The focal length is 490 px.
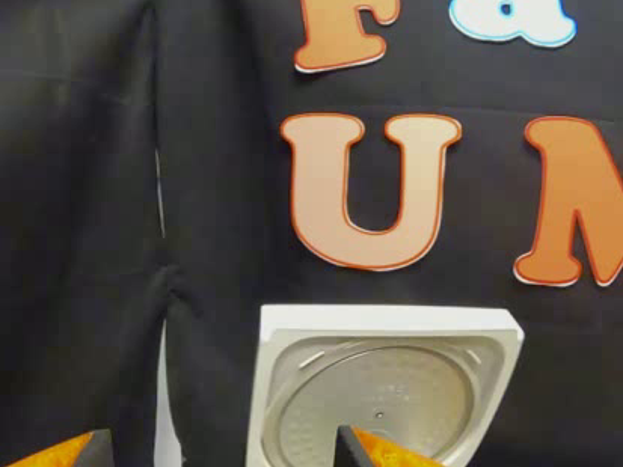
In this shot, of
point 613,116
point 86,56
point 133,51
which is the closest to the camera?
point 613,116

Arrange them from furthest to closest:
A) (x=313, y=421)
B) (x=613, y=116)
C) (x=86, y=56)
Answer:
(x=86, y=56)
(x=613, y=116)
(x=313, y=421)

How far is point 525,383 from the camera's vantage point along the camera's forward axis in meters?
0.771

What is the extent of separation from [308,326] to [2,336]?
0.516 m

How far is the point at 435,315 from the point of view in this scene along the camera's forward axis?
0.382 m

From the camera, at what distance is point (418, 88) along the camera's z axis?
817 millimetres

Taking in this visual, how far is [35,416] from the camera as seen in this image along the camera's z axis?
2.128 ft

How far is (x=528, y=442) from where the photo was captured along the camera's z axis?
0.766 m

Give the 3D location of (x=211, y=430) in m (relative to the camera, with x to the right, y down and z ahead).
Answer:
(-0.221, 0.537, 1.049)

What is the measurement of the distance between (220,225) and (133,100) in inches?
14.15

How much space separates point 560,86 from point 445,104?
21.8 cm

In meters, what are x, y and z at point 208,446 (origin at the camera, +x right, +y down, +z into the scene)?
(-0.231, 0.597, 1.058)

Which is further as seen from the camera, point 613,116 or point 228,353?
point 228,353

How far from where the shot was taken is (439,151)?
0.806 m

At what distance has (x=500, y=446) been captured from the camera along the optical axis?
30.90 inches

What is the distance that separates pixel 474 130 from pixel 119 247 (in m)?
0.706

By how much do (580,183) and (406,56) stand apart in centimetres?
39.5

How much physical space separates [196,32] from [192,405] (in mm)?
989

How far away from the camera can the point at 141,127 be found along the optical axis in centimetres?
96.3

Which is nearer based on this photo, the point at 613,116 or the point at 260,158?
the point at 613,116

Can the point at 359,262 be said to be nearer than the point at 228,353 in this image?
Yes

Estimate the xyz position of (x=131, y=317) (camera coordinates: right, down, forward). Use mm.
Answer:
(-366, 198, 930)

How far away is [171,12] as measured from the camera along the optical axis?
996 mm
